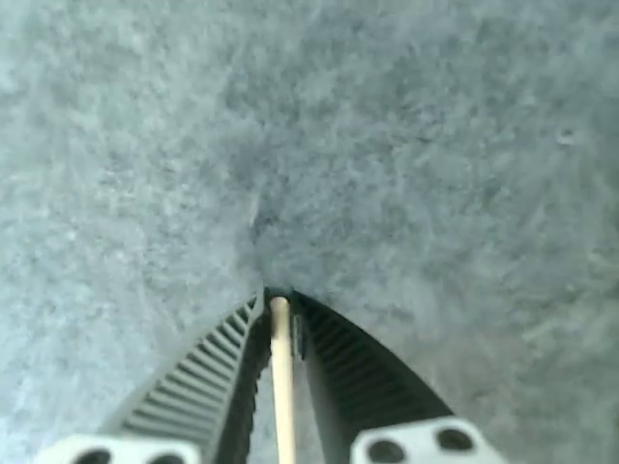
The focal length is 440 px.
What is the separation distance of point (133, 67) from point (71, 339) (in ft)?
0.277

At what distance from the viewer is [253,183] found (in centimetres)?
10.8

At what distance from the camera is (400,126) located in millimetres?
103

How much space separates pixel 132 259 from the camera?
11.8 cm

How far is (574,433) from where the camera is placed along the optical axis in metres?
0.160

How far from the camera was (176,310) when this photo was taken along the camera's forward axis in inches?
5.02

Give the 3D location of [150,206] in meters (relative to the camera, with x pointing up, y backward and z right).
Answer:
(0.007, -0.110, -0.040)

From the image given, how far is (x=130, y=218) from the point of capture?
0.112 m

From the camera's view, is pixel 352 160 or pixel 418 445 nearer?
pixel 418 445

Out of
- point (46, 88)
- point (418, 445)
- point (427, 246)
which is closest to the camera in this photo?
point (418, 445)

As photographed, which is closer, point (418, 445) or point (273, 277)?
point (418, 445)

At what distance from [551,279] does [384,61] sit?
0.262ft

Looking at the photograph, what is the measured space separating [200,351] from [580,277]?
0.107 metres

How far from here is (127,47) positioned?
0.092 meters

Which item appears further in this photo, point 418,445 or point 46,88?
point 46,88

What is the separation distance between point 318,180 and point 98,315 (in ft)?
0.250

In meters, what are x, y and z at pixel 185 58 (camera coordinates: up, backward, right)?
(0.037, -0.094, -0.026)

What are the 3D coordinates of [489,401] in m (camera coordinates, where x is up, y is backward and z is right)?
(-0.058, -0.150, 0.063)

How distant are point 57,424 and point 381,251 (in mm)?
126

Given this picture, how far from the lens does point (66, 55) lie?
93mm

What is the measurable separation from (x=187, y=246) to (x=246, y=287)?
2.0 cm

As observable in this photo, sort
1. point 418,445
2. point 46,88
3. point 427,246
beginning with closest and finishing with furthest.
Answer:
point 418,445
point 46,88
point 427,246

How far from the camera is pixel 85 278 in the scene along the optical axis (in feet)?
0.397
